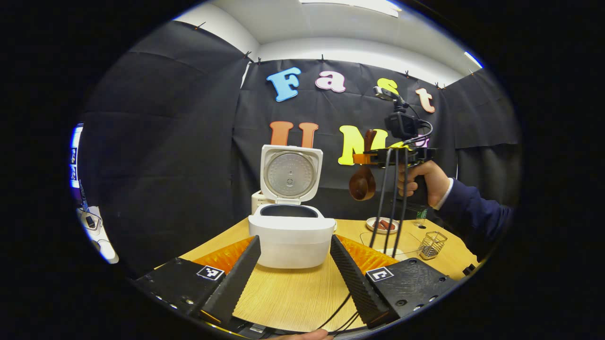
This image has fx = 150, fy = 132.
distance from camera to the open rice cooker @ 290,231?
30.5 cm
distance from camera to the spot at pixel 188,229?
60.1 cm
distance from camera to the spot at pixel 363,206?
90.3 cm
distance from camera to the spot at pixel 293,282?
28.1 cm
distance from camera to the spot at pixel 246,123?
92.2 cm
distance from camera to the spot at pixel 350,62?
87.6 cm
